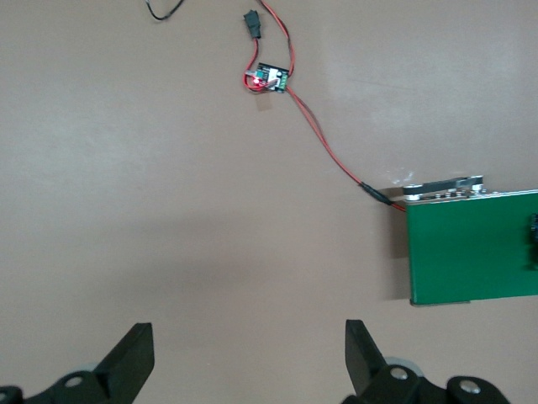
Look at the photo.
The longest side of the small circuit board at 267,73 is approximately 61 mm.
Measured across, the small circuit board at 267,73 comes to 32 mm.
